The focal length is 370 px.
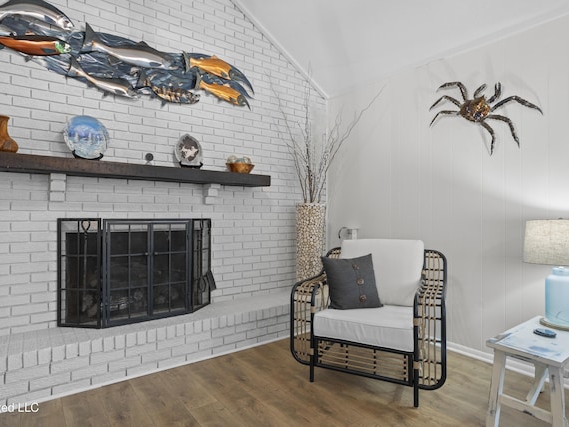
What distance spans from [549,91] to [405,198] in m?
1.30

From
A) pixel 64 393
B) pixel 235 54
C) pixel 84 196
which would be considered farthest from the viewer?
pixel 235 54

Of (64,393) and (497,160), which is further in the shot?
(497,160)

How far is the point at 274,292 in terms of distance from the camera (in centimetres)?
384

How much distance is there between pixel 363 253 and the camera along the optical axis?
9.73ft

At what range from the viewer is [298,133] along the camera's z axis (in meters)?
4.08

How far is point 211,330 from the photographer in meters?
2.92

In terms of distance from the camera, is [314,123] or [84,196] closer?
[84,196]

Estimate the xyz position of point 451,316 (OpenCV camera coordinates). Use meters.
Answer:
(1.39, 0.86, 3.13)

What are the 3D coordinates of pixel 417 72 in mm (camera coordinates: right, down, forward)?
(1195, -1271, 3375)

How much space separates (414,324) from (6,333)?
2.65 meters

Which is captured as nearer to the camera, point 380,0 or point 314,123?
point 380,0

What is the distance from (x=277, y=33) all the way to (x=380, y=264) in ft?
8.36

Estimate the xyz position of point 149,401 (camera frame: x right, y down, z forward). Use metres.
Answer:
(-0.83, 1.15, 2.22)

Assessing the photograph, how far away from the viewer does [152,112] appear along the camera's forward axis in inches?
121

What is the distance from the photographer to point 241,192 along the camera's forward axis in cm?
361

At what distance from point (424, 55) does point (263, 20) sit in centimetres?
160

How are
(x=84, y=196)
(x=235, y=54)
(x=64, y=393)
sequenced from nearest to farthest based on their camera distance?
(x=64, y=393)
(x=84, y=196)
(x=235, y=54)

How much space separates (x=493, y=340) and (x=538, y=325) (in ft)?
1.65

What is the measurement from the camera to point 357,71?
3755 mm

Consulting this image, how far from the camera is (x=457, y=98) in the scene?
3085 millimetres

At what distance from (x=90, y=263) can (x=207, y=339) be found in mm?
1059

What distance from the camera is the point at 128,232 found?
2.80 metres
